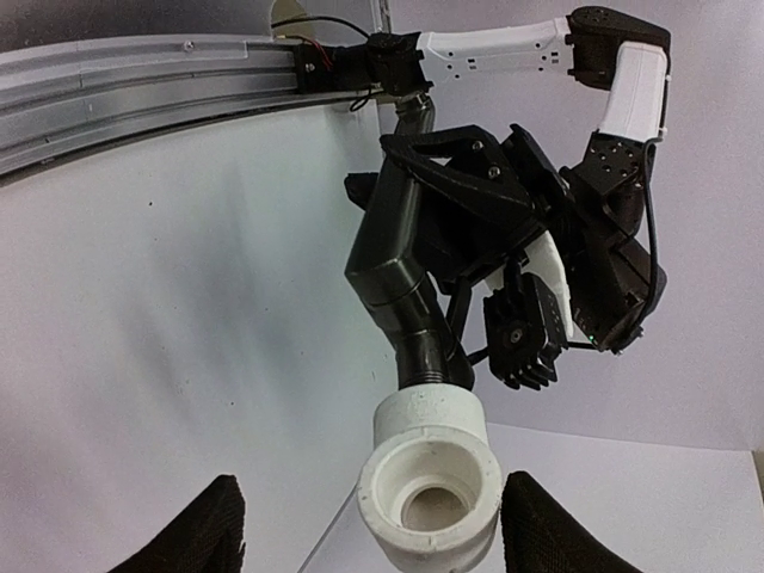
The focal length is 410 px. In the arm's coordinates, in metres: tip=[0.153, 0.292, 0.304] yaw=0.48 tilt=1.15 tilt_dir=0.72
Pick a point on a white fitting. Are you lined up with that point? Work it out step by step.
White fitting: at (431, 476)
Spot straight below the gripper: (382, 493)
Offset right in the picture ≈ 0.014 m
Offset up in the picture ≈ -0.003 m
Picture right, in the arm's axes = (cos(yaw), sin(yaw)) = (cos(0.48), sin(0.48)) = (0.887, 0.462)
Picture up, in the arm's axes = (-sin(yaw), cos(yaw)) = (-0.462, 0.887)
Move = offset right × picture right + offset up × picture up = 0.014 × (0.887, 0.462) + (-0.003) × (-0.462, 0.887) = (0.014, 0.004) m
New position = tip + move = (0.153, 0.292) + (0.014, 0.004) = (0.167, 0.296) m
Length of the move = √(0.014² + 0.004²) = 0.015 m
Lined up (within 0.02 m)? 0.015 < 0.02, so yes
